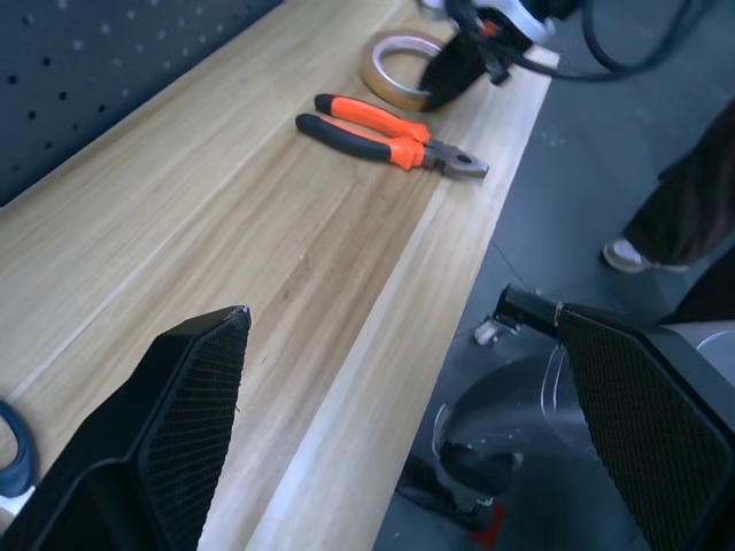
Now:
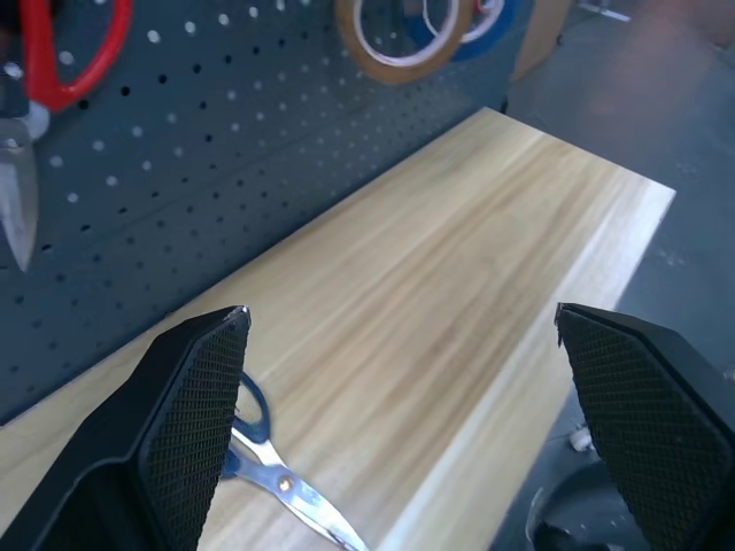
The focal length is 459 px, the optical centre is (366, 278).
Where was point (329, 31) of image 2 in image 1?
out of view
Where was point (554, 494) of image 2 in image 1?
[456, 407]
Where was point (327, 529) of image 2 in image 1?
out of view
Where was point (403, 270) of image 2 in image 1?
[236, 189]
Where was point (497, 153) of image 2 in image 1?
[355, 23]
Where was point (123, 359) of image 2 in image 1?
out of view
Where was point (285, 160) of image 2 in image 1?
out of view
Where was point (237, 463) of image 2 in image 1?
out of view
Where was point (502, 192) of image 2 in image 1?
[363, 72]
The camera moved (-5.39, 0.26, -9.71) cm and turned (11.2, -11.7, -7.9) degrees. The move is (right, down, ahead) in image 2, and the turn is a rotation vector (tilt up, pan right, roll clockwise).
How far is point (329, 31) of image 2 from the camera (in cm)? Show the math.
Match in image 1: out of view, so can't triangulate
Depth: about 34.4 cm
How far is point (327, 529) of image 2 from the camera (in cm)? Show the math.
Match in image 1: out of view, so can't triangulate
Depth: about 28.1 cm
